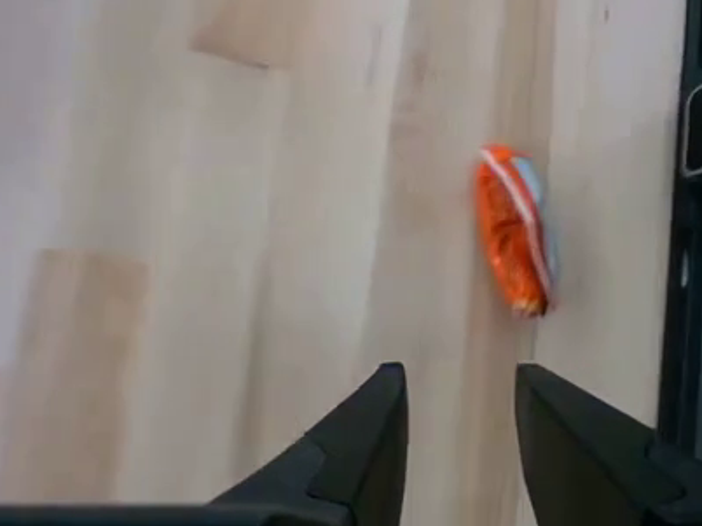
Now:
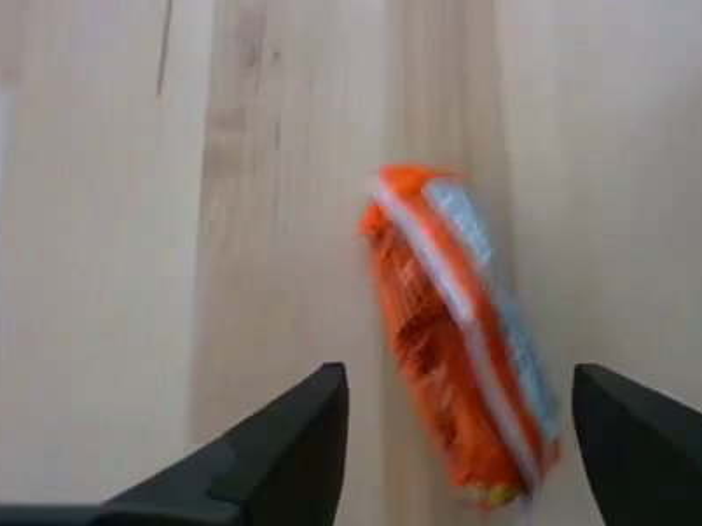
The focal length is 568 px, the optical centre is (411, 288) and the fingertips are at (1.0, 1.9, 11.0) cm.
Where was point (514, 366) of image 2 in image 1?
[546, 249]
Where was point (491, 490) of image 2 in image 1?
[530, 302]
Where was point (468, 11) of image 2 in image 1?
[539, 66]
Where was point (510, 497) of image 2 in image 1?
[539, 306]
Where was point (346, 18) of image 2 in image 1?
[471, 61]
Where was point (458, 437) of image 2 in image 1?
[516, 279]
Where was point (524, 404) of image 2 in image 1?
[549, 268]
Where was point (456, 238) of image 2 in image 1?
[526, 186]
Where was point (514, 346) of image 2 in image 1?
[547, 239]
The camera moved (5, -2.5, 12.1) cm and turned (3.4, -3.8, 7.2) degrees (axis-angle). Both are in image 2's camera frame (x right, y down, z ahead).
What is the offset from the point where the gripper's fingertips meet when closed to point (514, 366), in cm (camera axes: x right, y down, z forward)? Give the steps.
Same point in image 1: (546, 249)
Lens distortion: small
With the camera's turn undone = (546, 249) rotated by (-3.4, 3.8, -7.2) degrees = (582, 263)
Disparity in y = 263 − 366 = -103 px
Pixels from centre = 263 − 288 = -25 px
Depth = (focal length × move down − pixels from centre × move ahead) ÷ disparity = (568 × (-2.5) − (-25) × 12.1) ÷ (-103) = (-1420 − (-302.5)) ÷ (-103) = -1117.5 ÷ (-103) = 10.8 cm
Right of the camera = (x − centre x) × depth ÷ focal length = (514 − 411) × 10.8 ÷ 568 = 2.0 cm
Down from the camera = (y − centre y) × depth ÷ focal length = (366 − 288) × 10.8 ÷ 568 = 1.5 cm
Offset = (right, down, depth) − fingertips = (2.0, 1.5, 10.8) − (1.0, 1.9, 11.0) = (1.0, -0.4, -0.2) cm
Between the fingers? yes
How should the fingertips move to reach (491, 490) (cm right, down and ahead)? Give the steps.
Same point in image 1: (530, 302)
Lens distortion: small
With the camera's turn undone = (530, 302) rotated by (-3.4, 3.8, -7.2) degrees = (573, 319)
Disparity in y = 319 − 490 = -171 px
Pixels from centre = 319 − 288 = 31 px
Depth = (focal length × move down − pixels from centre × move ahead) ÷ disparity = (568 × (-2.5) − 31 × 12.1) ÷ (-171) = (-1420 − 375.1) ÷ (-171) = -1795.1 ÷ (-171) = 10.5 cm
Right of the camera = (x − centre x) × depth ÷ focal length = (491 − 411) × 10.5 ÷ 568 = 1.5 cm
Down from the camera = (y − centre y) × depth ÷ focal length = (490 − 288) × 10.5 ÷ 568 = 3.7 cm
Offset = (right, down, depth) − fingertips = (1.5, 3.7, 10.5) − (1.0, 1.9, 11.0) = (0.5, 1.8, -0.5) cm
Between the fingers? maybe
